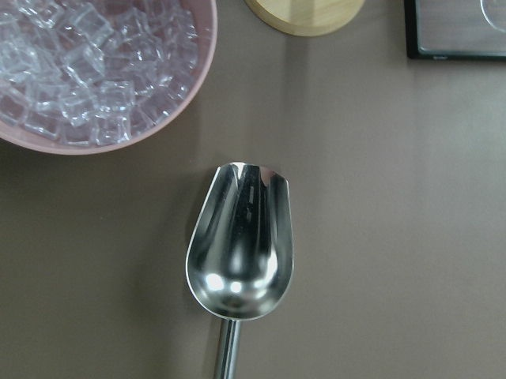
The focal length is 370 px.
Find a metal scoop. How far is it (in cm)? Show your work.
Location: (239, 257)
Edge pixels: (186, 270), (292, 270)
Span in pixels = 292 - 186 = 106 px
Physical span ≈ 10.0 cm
Distance = focal length * physical span / span in pixels = 370 * 10.0 / 106 = 34.9 cm
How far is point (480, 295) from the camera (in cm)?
40.9
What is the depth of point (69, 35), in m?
0.32
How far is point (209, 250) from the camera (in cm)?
33.0
